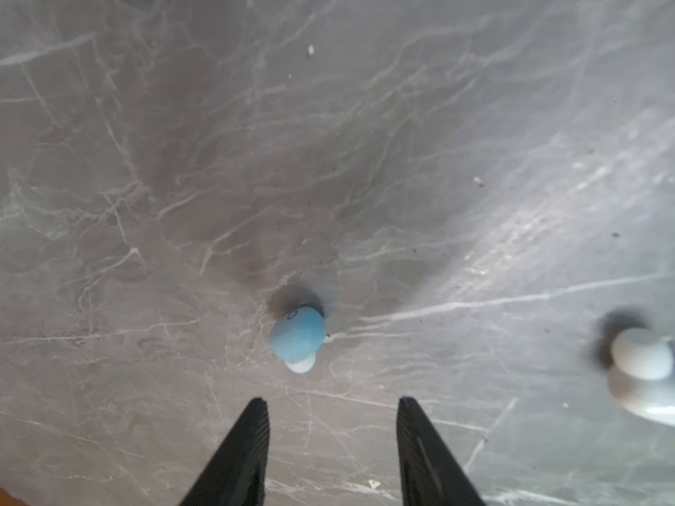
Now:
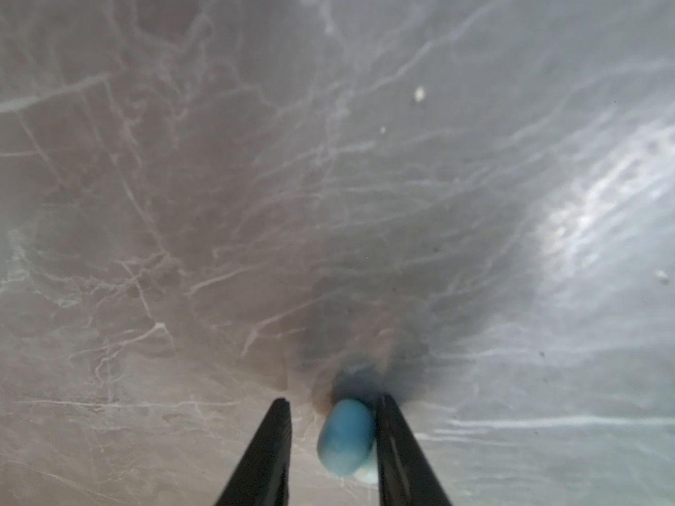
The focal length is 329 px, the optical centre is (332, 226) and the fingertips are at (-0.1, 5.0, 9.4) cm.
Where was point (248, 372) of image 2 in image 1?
[206, 288]
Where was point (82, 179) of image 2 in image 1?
[72, 121]
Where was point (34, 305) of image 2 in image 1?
[27, 239]
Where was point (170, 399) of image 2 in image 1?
[143, 323]
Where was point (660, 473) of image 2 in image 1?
[507, 347]
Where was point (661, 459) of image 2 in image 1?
[506, 335]
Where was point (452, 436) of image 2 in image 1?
[363, 332]
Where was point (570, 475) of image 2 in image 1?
[450, 358]
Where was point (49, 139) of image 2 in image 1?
[47, 87]
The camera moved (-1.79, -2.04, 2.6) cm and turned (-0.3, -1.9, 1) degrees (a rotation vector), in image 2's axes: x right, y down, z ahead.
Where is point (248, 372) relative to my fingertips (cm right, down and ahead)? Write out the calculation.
Match in image 1: (206, 288)
Lens distortion: small
Without the rotation = (206, 288) rotated by (0.3, 1.9, -1) degrees = (220, 288)
Parallax in y = 288 − 372 = -84 px
Pixels from centre = 288 − 226 = 62 px
Depth = (focal length × move down − pixels from centre × move ahead) ÷ parallax = (329 × (-2.04) − 62 × 2.6) ÷ (-84) = (-671.16 − 161.2) ÷ (-84) = -832.36 ÷ (-84) = 9.9 cm
Right of the camera ≈ -2.5 cm
Down from the camera ≈ 4.1 cm
From the fingertips = (right, down, depth) − fingertips = (-2.5, 4.1, 9.9) − (-0.1, 5.0, 9.4) = (-2.4, -0.9, 0.5) cm
Would the fingertips close on that exact spot? maybe
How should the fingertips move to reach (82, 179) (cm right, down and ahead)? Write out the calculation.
Match in image 1: (72, 121)
Lens distortion: small, but non-square pixels can throw off triangulation
Estimated depth ≈ 8.6 cm
Right of the camera = (x − centre x) × depth ÷ focal length = (82 − 332) × 8.6 ÷ 329 = -6.5 cm
Down from the camera = (y − centre y) × depth ÷ focal length = (179 − 226) × 8.6 ÷ 329 = -1.2 cm
From the fingertips = (right, down, depth) − fingertips = (-6.5, -1.2, 8.6) − (-0.1, 5.0, 9.4) = (-6.4, -6.2, -0.8) cm
Would the fingertips close on that exact spot? no
